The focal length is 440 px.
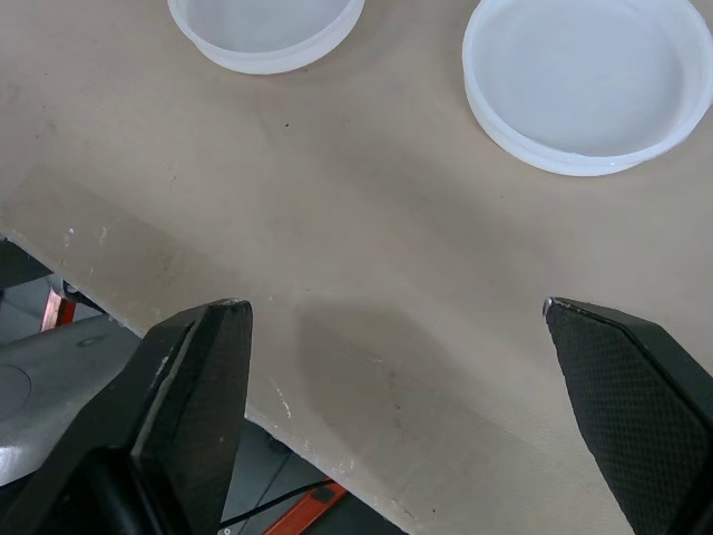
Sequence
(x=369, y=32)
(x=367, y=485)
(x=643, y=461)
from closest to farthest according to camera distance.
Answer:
(x=643, y=461), (x=367, y=485), (x=369, y=32)

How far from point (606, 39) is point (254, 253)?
146mm

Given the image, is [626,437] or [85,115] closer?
[626,437]

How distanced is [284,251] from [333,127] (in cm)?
5.0

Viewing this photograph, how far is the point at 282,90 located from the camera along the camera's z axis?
0.164m

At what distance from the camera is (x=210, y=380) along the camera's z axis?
72mm

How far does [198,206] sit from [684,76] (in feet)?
0.556

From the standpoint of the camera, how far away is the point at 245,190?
0.156 meters

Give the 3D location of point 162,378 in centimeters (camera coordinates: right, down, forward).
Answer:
(-2.9, 1.6, 6.3)

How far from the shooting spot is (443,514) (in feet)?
0.410

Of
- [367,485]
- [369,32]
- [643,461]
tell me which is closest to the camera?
[643,461]

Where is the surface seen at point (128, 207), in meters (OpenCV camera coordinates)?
(-0.085, -0.023, 0.158)

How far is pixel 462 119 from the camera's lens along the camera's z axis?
0.156 metres

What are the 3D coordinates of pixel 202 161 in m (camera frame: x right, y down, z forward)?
(-0.058, -0.041, 0.160)

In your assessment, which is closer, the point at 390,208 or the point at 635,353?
the point at 635,353

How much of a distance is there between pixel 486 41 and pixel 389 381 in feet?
0.393

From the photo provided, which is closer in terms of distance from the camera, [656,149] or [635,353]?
[635,353]

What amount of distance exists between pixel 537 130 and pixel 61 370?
1.129ft

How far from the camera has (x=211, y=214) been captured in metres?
0.155

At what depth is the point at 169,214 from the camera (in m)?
0.157

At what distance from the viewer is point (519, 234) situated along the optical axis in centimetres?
14.4

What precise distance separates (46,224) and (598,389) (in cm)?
18.4

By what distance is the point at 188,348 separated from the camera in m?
0.070
